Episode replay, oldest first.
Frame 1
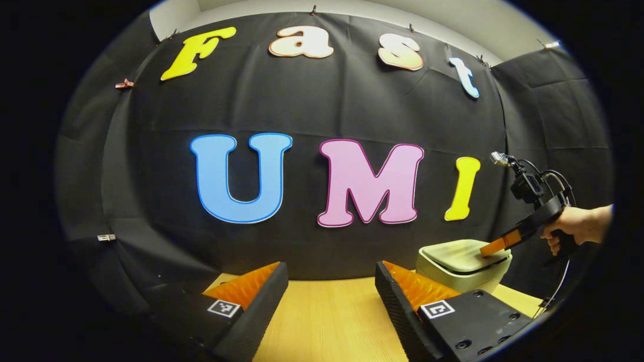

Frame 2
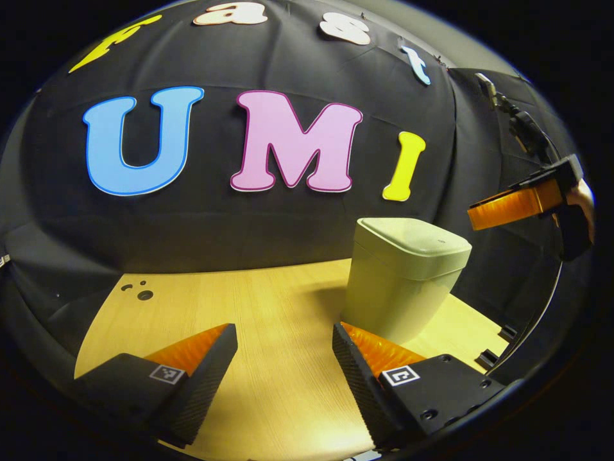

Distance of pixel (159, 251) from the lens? 48.6 cm
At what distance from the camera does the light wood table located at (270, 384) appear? 27.3 cm
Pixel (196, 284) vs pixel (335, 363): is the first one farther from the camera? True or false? true
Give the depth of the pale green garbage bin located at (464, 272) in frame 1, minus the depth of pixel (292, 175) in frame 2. -27.1 cm
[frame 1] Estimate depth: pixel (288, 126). 55.3 cm
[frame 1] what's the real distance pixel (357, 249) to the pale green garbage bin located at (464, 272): 40.1 cm
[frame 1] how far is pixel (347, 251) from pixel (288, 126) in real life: 51.5 cm
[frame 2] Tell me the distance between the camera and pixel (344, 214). 65.5 cm
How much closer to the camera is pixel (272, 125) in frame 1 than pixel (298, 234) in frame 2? 8.8 cm
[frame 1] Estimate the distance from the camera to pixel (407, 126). 59.1 cm
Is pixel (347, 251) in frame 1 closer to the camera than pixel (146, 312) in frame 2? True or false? false
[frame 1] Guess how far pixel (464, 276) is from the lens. 23.5 cm
